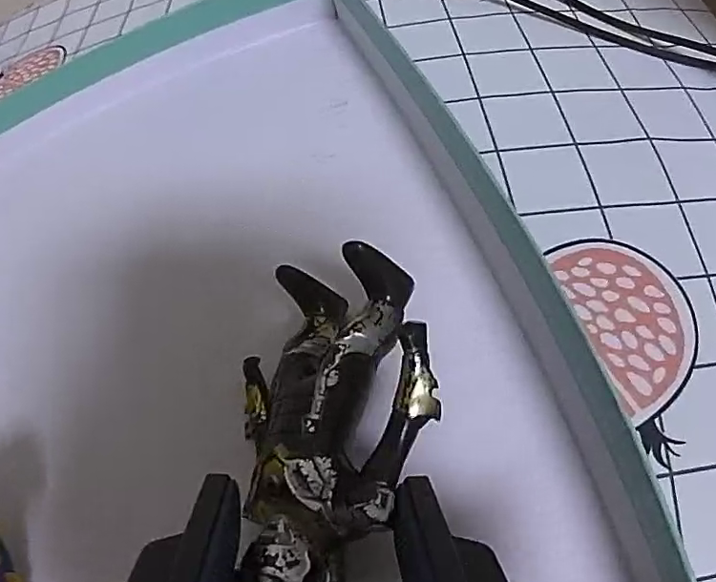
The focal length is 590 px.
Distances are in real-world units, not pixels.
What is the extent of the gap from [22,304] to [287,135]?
0.393 ft

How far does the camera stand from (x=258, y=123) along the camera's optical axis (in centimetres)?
22.1

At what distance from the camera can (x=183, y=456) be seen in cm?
15.5

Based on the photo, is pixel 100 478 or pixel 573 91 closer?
pixel 100 478

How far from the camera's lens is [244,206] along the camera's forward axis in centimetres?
19.9

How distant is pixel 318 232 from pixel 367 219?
16 mm

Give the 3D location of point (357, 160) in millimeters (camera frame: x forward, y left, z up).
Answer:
(202, 0, 46)

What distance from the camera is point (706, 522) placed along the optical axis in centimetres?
12.4

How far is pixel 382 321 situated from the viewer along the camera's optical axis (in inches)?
5.49

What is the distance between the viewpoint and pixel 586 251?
17.1 centimetres

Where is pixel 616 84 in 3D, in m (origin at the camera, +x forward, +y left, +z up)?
(0.207, -0.103, 0.083)

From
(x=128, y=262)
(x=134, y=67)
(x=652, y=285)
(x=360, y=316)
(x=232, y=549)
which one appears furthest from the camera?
(x=134, y=67)

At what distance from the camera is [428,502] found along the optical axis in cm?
10.5

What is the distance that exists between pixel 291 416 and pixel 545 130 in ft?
0.459

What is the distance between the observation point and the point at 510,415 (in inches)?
5.80

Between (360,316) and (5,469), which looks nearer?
(360,316)

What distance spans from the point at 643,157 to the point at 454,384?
0.109 metres

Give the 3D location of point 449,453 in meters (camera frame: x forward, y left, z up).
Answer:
(0.145, -0.024, -0.041)

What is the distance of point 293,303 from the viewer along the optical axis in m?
0.176

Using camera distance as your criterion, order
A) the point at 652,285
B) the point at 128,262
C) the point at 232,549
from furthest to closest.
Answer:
the point at 128,262, the point at 652,285, the point at 232,549

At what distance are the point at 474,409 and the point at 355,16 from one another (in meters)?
0.162

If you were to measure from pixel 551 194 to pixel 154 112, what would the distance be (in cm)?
16.7
